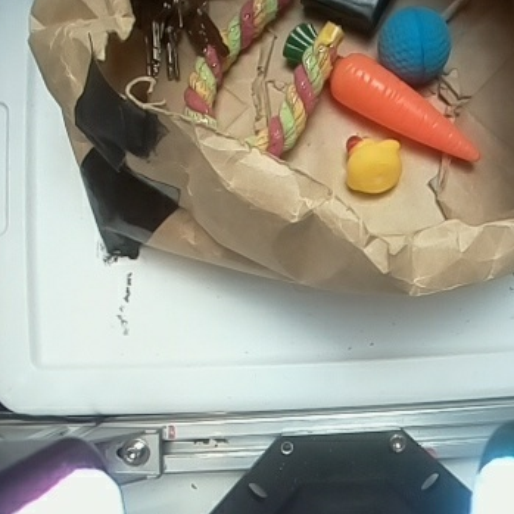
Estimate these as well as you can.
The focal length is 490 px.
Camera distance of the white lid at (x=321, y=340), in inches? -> 11.1 inches from the camera.
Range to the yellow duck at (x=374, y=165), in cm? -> Depth: 27.1 centimetres.
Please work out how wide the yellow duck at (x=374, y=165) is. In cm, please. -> Around 3.1 centimetres across.
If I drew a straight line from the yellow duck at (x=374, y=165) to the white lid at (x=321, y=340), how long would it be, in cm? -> Estimated: 10.3 centimetres.
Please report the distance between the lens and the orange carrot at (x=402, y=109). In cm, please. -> I'd say 27.0 centimetres.
